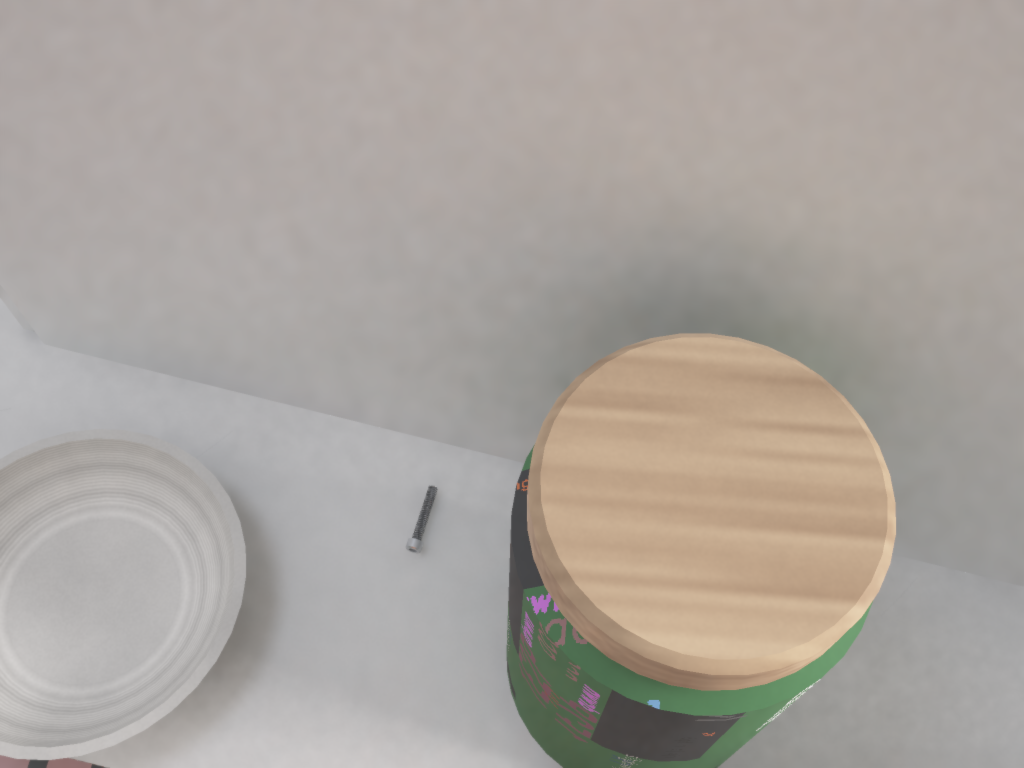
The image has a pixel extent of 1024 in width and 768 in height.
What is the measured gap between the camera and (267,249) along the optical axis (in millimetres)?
254

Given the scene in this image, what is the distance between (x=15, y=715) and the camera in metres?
0.276

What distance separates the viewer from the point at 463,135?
0.656 ft

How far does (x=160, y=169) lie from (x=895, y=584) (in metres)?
0.224

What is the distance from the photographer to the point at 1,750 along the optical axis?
26.3cm

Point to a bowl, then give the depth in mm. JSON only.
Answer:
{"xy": [108, 588], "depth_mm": 299}

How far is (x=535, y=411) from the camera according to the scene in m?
0.291

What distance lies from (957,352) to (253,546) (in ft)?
0.640

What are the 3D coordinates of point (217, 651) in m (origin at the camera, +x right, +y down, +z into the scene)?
(-0.075, 0.068, 0.275)

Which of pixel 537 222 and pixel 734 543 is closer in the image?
pixel 734 543

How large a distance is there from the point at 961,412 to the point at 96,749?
21.9 cm

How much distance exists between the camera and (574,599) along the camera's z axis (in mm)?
176

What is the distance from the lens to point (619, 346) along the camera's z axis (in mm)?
250

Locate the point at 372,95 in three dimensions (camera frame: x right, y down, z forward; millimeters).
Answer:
(-25, -53, 197)

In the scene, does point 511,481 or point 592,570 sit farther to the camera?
point 511,481

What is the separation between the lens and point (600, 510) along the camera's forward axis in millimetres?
182

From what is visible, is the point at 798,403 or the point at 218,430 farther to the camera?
the point at 218,430

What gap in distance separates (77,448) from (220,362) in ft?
0.151
